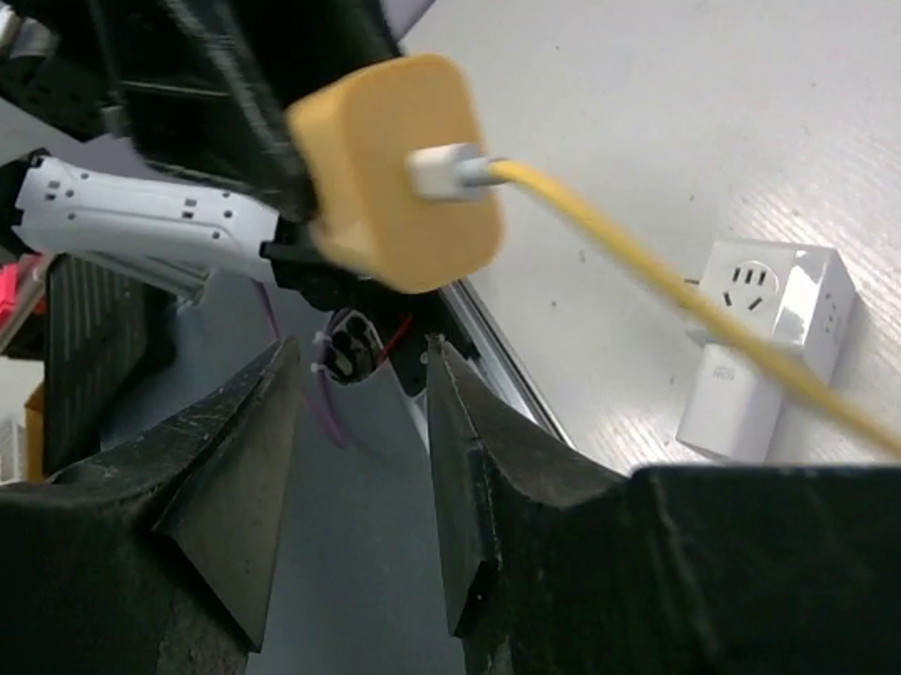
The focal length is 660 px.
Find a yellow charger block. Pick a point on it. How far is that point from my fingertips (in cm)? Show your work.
Where the fingertips would meet: at (361, 352), depth ~ 14.9 cm
Yellow charger block: at (358, 127), depth ~ 13.8 cm
Ahead = object depth - fingertip depth = 13.8 - 14.9 = -1.1 cm
Right of the fingertips ~ 0.0 cm
Down from the fingertips ~ -4.8 cm
Total distance = sqrt(ahead**2 + right**2 + down**2) = sqrt((-1.1)**2 + 0.0**2 + (-4.8)**2) = 4.9 cm
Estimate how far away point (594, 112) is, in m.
0.523
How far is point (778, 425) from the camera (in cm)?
35.9
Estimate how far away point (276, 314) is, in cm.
72.0
